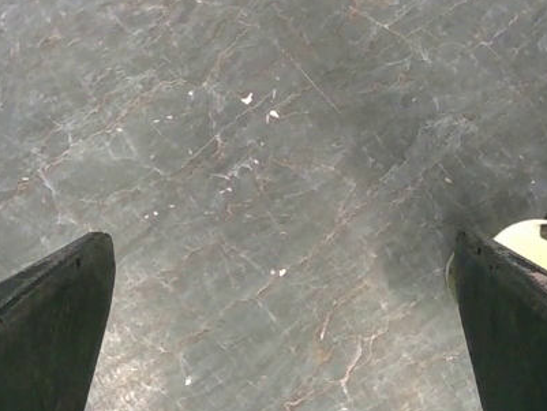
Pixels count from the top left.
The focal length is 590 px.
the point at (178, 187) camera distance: 47 cm
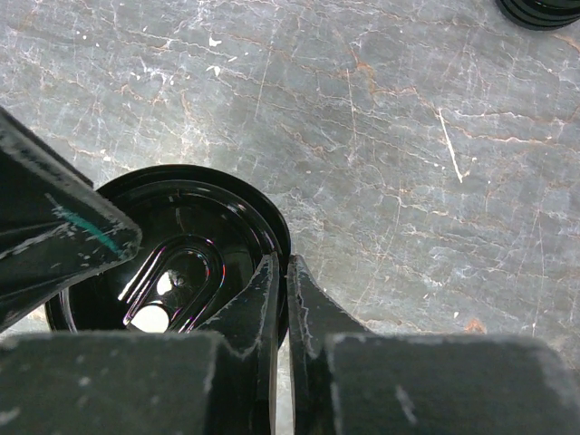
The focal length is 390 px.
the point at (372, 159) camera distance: 35 cm
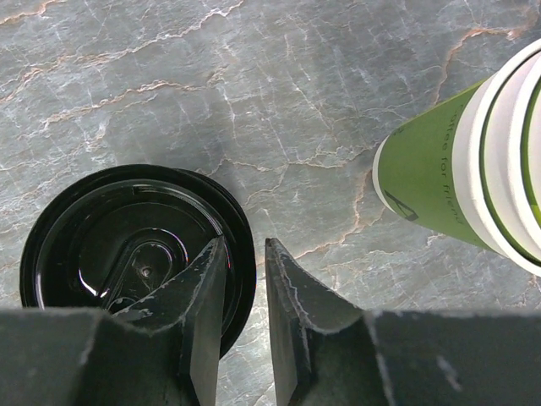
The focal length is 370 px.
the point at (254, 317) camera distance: 23 cm
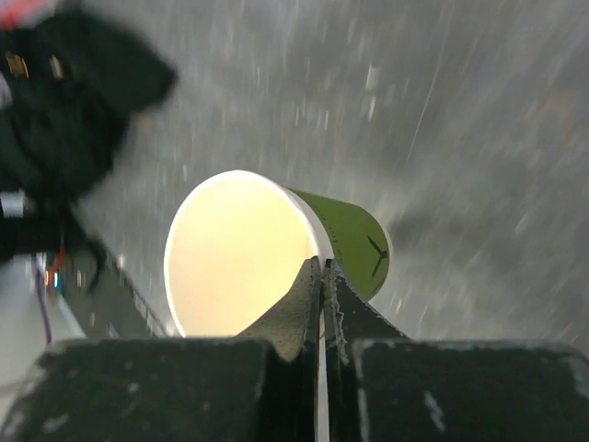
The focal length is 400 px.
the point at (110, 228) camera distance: 52 cm
